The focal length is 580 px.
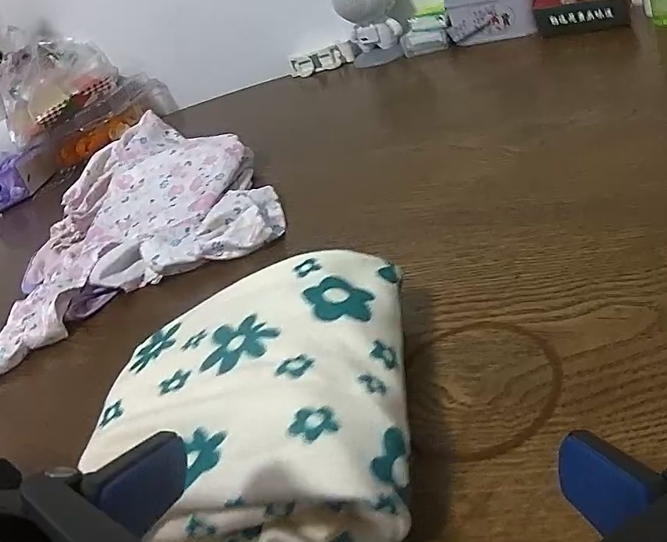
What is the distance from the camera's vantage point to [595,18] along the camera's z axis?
1.794 ft

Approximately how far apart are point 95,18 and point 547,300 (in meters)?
0.949

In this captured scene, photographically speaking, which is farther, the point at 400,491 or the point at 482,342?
the point at 482,342

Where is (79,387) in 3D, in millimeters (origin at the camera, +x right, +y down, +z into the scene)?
(-175, 78, 371)

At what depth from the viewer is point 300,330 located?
23.0cm

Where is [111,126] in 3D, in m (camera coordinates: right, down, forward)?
(-0.368, -0.238, 0.899)

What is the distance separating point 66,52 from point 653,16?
0.939m

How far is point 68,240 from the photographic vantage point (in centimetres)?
59.9

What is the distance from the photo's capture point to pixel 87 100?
0.862 m

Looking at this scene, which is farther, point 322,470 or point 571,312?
point 571,312

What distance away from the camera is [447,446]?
0.227m

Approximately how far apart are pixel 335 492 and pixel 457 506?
60 mm

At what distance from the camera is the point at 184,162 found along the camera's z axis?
534mm

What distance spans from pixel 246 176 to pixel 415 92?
0.195 metres

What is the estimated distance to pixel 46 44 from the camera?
36.90 inches

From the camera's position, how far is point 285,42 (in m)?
0.821

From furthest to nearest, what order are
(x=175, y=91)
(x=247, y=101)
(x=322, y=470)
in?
1. (x=175, y=91)
2. (x=247, y=101)
3. (x=322, y=470)

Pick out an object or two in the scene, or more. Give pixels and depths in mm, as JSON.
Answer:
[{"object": "bag", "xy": [60, 76], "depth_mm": 914}, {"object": "white robot-shaped speaker", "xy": [366, 14], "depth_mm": 686}]
